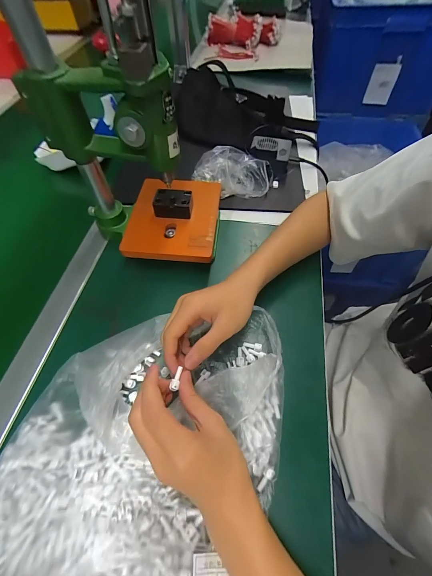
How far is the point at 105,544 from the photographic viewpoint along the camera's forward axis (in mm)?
222

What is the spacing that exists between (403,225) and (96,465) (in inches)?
15.89

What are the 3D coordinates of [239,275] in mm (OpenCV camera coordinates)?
(28, -15, 313)

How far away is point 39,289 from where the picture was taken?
0.65 metres

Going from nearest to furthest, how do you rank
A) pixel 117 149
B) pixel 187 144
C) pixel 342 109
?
pixel 117 149, pixel 187 144, pixel 342 109

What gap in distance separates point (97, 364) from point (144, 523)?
0.16 m

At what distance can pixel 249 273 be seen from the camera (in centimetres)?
31.1

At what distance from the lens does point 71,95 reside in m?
0.27

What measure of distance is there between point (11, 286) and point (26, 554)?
0.57 metres

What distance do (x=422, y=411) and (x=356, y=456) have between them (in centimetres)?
12.1

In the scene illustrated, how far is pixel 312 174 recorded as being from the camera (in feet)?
1.76

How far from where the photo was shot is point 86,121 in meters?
0.30

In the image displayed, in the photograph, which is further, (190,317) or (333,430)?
(333,430)

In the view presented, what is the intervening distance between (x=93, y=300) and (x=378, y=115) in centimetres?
105.9

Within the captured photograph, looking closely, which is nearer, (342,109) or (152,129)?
(152,129)

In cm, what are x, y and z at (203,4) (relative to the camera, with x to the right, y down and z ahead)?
(-6.3, -141.2, 130.6)

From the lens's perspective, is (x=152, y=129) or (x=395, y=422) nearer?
(x=152, y=129)

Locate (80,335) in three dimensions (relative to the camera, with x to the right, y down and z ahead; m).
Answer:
(-0.204, 0.071, 0.394)

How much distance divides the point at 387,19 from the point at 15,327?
123.3cm

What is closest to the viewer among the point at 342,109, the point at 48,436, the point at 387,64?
the point at 48,436

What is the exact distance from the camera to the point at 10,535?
0.724ft

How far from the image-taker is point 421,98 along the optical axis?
82.1cm

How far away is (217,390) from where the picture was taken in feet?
0.93
